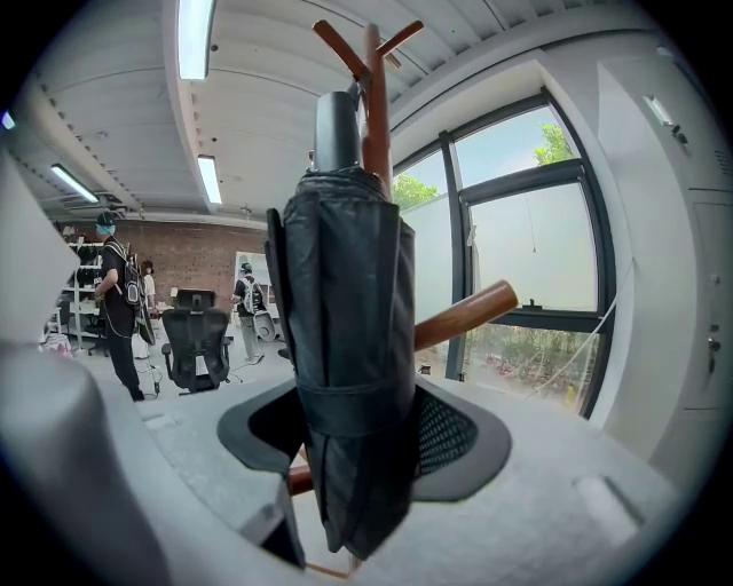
> I need to know: is the spot at pixel column 464, row 264 over 83 centimeters from the camera?
Yes.
> I need to know: is the umbrella near column 344, row 343 over 3 centimeters from the camera?
Yes.
> I need to know: is the spot at pixel column 365, row 402 over 9.8 centimeters from the camera?
No.
> I need to know: is the spot at pixel column 238, row 248 over 600 centimeters from the camera?
No.
> I need to know: is the wooden peg near column 464, row 315 over 20 centimeters from the camera?
No.
> I need to know: is the spot at pixel column 465, row 219 over 51 centimeters from the camera?
Yes.
> I'd like the distance from the camera to the spot at pixel column 459, row 189. (in centimetres)
Looks like 107.2 centimeters.
